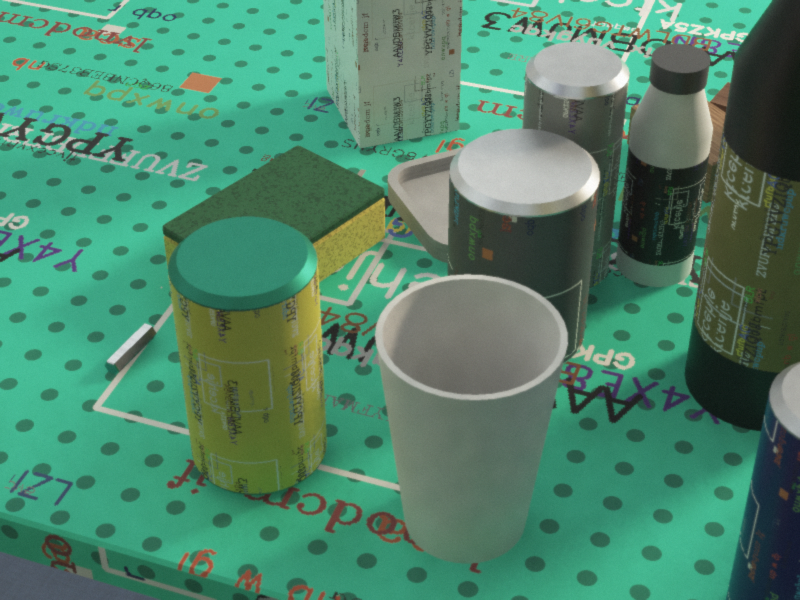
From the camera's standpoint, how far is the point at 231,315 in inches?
24.63

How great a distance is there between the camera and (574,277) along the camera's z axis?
732 millimetres

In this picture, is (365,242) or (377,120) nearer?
(365,242)

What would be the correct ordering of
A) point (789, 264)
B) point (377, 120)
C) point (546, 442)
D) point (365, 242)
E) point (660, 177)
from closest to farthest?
point (789, 264), point (546, 442), point (660, 177), point (365, 242), point (377, 120)

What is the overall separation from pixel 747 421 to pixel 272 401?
0.24m

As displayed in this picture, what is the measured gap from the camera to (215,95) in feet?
3.23

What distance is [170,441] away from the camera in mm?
729

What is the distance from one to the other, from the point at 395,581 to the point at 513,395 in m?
0.12

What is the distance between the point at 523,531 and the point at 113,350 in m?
0.25

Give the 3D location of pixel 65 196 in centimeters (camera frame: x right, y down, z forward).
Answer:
(-20.4, -6.3, 89.4)

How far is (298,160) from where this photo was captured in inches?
33.80

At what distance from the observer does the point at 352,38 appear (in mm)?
893

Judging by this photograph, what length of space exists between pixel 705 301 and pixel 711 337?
18 millimetres

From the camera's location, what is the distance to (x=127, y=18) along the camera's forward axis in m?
1.07

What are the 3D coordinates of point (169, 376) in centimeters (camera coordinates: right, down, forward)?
(-12.1, 4.0, 76.7)

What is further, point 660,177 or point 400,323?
point 660,177

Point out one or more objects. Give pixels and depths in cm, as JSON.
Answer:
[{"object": "cup", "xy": [465, 437], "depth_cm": 60.4}]

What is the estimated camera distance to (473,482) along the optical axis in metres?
0.62
